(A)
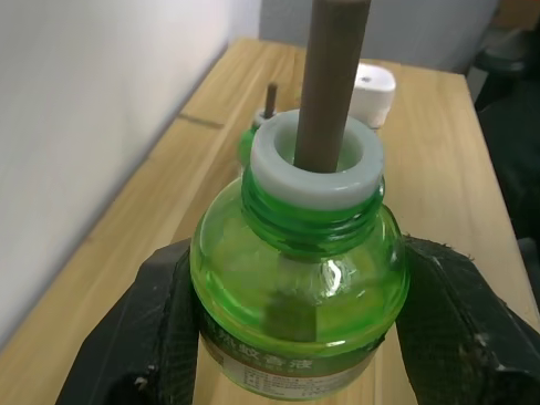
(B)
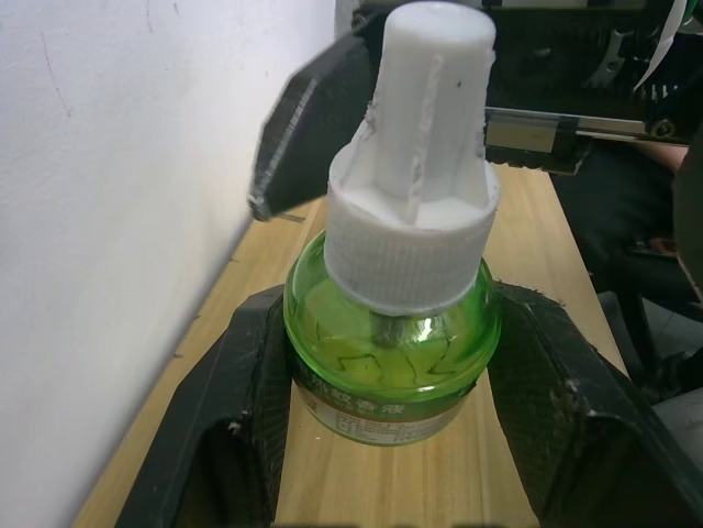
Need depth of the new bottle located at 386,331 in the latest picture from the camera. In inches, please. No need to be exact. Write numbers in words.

Three inches.

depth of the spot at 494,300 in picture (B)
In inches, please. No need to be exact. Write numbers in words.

Three inches.

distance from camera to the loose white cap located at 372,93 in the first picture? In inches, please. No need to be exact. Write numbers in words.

Sixteen inches.

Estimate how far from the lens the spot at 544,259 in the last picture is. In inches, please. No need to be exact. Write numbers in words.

Fourteen inches.

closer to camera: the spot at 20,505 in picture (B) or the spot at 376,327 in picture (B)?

The spot at 376,327 in picture (B).

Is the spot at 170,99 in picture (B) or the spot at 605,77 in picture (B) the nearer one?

The spot at 605,77 in picture (B).

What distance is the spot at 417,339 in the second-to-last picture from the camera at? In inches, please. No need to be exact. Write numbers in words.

Three inches.

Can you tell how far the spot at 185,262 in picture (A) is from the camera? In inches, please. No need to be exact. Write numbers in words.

Three inches.

